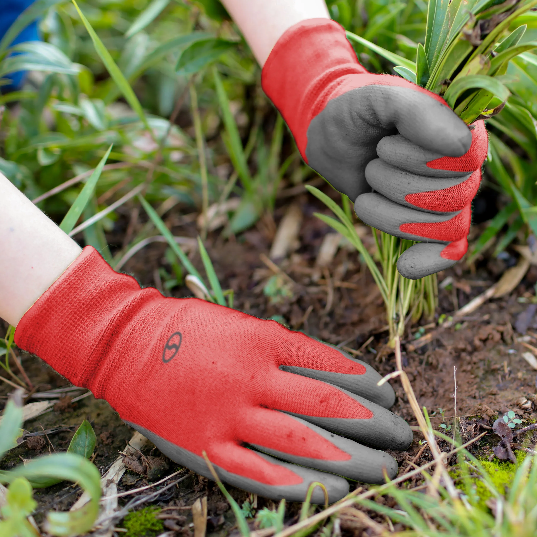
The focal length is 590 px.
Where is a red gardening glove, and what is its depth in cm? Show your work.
Location: (216, 383)
Edge pixels: (34, 305), (396, 464)
Apparent size = √((396 − 34)² + (464 − 305)²) = 395 px
Actual size ≈ 21.2 cm
Depth = focal length × actual size ÷ apparent size = 590 × 21.2 ÷ 395 = 31.7 cm
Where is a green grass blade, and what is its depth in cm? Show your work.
Location: (232, 133)
Edge pixels: (215, 66), (249, 191)
Apparent size = √((249 − 215)² + (191 − 66)²) = 130 px
Actual size ≈ 10.2 cm
Depth = focal length × actual size ÷ apparent size = 590 × 10.2 ÷ 130 = 46.3 cm
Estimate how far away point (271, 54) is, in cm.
37.1
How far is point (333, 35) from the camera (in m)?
0.36
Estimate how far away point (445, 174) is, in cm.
30.6
